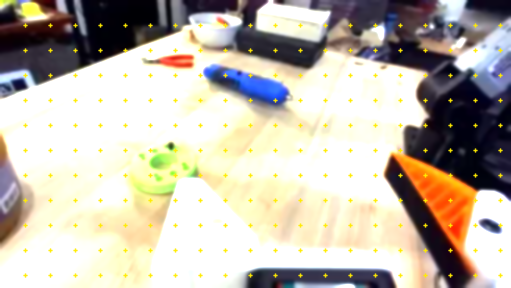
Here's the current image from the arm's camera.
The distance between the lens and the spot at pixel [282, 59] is 80.2 centimetres.
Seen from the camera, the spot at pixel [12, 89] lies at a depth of 120.3 centimetres.
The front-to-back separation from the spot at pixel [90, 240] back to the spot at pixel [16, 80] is 90.0 centimetres.
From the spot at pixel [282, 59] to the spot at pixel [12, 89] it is 115.0 centimetres.
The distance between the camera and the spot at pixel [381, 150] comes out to 50.3 centimetres.
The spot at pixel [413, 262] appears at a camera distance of 33.0 centimetres.
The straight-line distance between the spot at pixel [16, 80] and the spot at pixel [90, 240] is 126.8 centimetres.
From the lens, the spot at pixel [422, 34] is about 140.8 centimetres away.
